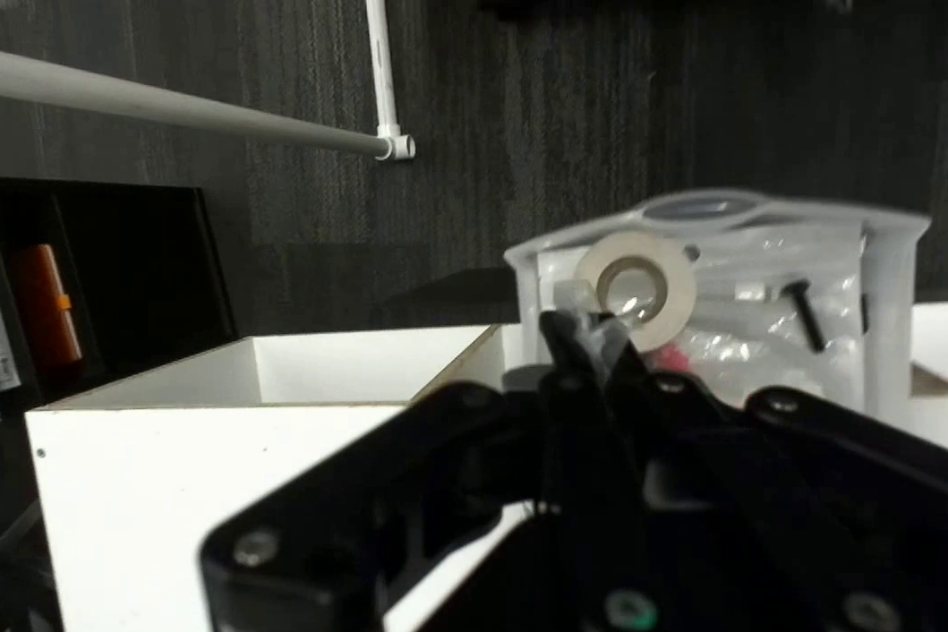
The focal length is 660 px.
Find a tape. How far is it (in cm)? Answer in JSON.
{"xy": [637, 260], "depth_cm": 29.4}
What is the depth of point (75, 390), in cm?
97.3
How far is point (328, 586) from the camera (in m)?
0.087
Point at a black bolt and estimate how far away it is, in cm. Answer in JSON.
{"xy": [796, 289], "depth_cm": 29.0}
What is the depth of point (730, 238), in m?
0.290
